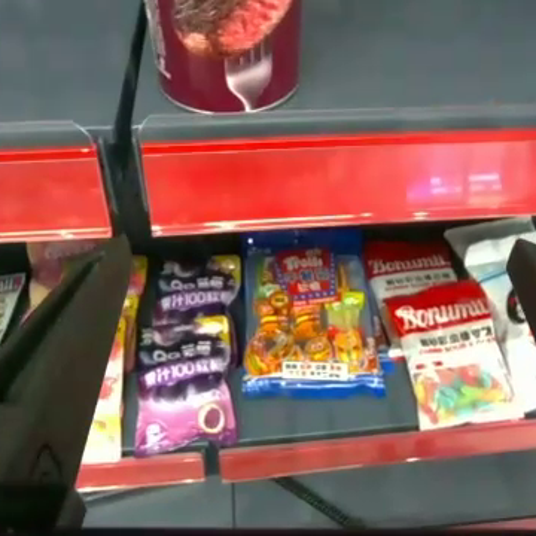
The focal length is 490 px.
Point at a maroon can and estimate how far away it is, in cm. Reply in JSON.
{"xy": [225, 42], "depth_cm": 18.6}
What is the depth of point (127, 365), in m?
0.572
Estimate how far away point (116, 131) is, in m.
0.211
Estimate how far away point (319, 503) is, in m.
0.873
